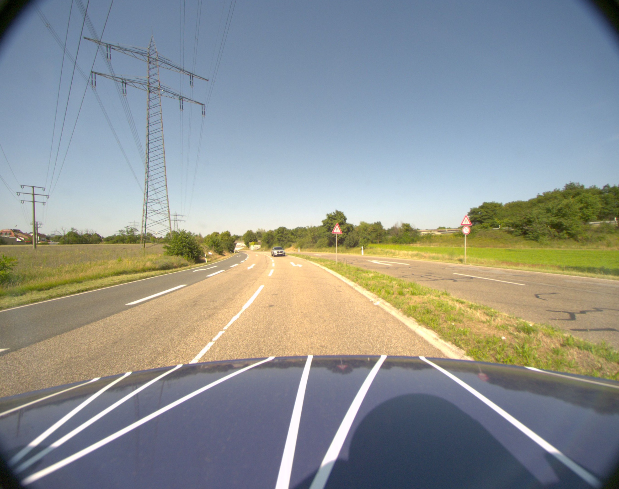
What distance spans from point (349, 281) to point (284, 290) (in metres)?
2.62

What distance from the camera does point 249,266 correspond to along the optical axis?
1878 centimetres

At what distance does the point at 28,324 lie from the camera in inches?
208

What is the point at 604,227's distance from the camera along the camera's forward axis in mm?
36571

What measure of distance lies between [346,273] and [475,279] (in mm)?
5432

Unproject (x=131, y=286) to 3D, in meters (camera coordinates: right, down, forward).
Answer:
(-8.59, 1.89, 10.44)

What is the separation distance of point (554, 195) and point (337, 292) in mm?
90461

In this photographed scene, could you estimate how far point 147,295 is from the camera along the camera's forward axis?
8110mm

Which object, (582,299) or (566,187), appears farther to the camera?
(566,187)

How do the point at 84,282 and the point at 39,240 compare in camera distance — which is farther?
the point at 39,240

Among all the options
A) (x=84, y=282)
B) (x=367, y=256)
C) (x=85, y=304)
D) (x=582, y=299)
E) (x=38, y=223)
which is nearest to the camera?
(x=582, y=299)

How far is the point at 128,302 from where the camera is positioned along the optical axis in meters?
7.15

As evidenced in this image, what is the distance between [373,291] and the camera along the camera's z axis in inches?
261

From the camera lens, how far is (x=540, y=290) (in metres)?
6.81

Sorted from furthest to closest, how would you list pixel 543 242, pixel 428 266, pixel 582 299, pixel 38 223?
pixel 38 223, pixel 543 242, pixel 428 266, pixel 582 299

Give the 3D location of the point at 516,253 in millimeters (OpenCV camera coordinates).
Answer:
(23820, 757, 25113)

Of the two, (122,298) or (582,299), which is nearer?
(582,299)

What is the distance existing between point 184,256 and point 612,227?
66076 mm

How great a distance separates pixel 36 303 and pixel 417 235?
69.3 meters

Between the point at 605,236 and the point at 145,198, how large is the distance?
291 ft

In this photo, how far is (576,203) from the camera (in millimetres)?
39100

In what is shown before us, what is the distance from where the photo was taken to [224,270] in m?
16.2

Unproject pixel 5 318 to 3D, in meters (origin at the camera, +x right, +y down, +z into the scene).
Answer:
(-8.09, 1.90, 5.77)
